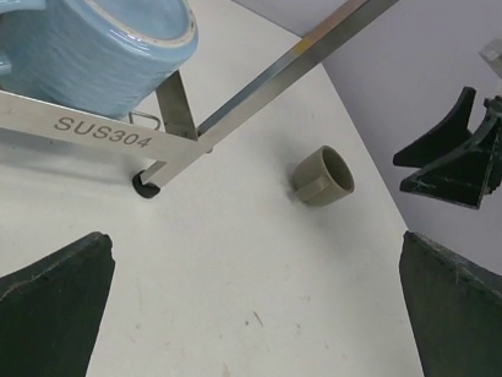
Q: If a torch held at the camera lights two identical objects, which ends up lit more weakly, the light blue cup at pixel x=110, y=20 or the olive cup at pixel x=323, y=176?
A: The olive cup
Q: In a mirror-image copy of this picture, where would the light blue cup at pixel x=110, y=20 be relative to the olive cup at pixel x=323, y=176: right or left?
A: Right
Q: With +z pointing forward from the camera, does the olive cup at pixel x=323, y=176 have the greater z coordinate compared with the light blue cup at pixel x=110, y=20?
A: Yes
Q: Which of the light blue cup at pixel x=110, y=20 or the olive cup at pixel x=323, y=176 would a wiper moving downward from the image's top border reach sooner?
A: The light blue cup
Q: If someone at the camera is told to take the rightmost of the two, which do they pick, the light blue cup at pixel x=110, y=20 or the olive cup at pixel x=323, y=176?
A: The olive cup
